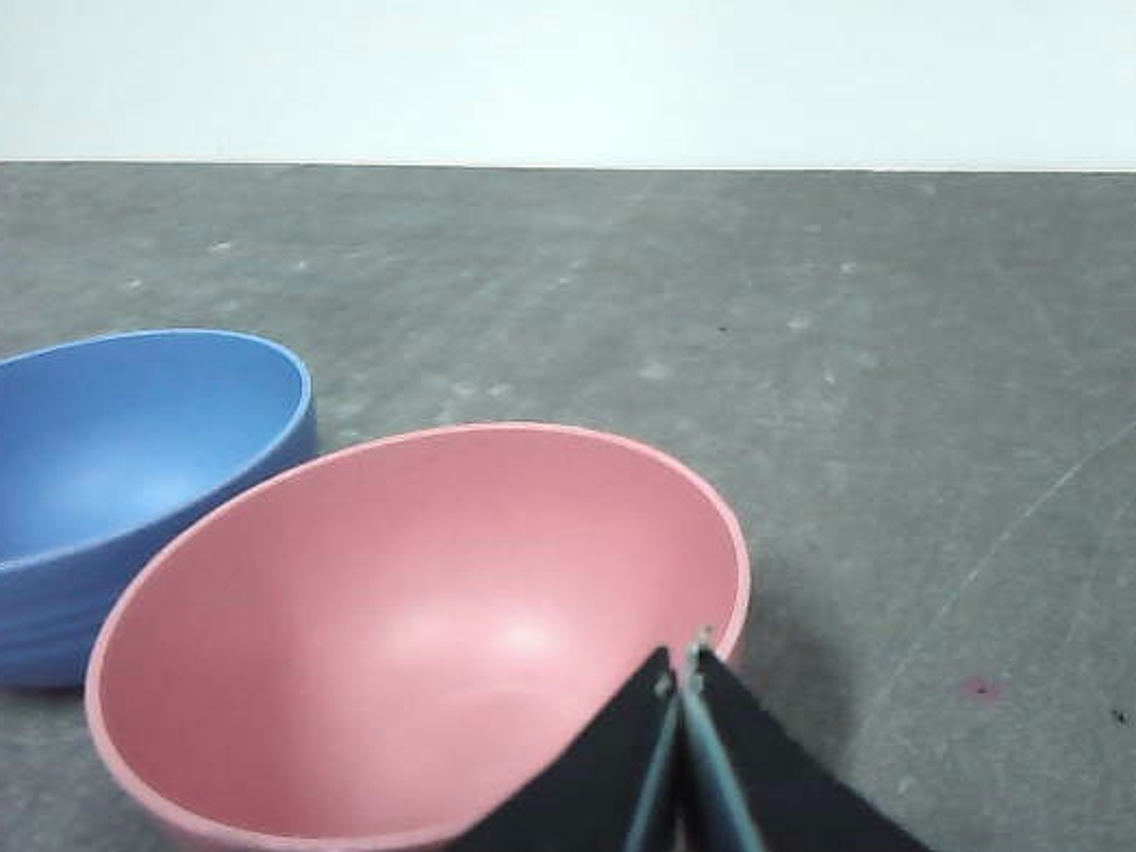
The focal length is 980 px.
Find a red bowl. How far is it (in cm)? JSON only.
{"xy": [372, 642], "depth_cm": 29.0}
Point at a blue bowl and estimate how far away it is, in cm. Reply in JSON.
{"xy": [107, 440], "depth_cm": 37.2}
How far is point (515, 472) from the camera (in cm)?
29.8
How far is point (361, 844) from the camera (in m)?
0.157
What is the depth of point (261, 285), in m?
0.608
